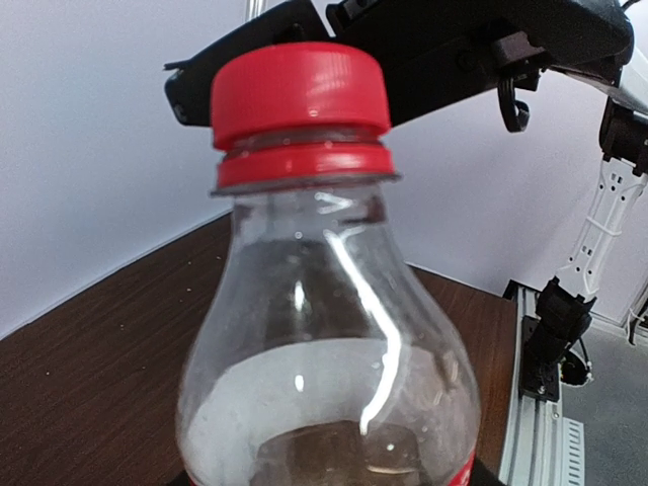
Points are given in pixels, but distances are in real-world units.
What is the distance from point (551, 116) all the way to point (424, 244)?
383 mm

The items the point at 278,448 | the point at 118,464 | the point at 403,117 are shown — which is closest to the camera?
the point at 278,448

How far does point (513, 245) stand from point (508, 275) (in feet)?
0.24

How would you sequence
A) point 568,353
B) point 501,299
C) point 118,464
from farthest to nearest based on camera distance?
point 501,299
point 568,353
point 118,464

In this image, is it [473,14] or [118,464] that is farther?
[118,464]

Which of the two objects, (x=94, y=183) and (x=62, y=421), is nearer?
(x=62, y=421)

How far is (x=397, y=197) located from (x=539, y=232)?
0.31 m

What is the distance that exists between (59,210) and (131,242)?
7.06 inches

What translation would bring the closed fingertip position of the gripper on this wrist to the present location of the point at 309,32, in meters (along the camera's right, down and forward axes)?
(-0.010, -0.136, 0.017)

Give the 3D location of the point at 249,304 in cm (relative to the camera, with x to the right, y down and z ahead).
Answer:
(-1.4, 0.9, 5.6)

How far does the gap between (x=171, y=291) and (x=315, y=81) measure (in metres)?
0.58

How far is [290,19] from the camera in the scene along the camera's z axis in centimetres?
10.4

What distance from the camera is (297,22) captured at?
0.348ft

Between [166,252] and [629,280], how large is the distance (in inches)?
38.55

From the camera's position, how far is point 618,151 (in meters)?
0.31

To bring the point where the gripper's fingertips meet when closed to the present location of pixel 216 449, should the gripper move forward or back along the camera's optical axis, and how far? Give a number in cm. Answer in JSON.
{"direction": "back", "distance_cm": 4.5}

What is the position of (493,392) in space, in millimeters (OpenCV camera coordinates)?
(231, 199, 424)

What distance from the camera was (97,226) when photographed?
20.72 inches

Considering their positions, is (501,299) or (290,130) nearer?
(290,130)

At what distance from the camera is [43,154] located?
390mm

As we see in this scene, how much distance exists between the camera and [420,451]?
0.157 ft

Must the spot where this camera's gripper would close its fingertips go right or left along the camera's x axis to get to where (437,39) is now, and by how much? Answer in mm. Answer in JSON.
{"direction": "right", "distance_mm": 33}

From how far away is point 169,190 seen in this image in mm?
665

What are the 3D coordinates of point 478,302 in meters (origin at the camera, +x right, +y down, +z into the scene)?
(0.281, 0.094, 0.613)

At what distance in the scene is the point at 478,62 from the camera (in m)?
0.09

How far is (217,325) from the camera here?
61mm

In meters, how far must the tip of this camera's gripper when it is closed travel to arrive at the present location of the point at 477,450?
0.36
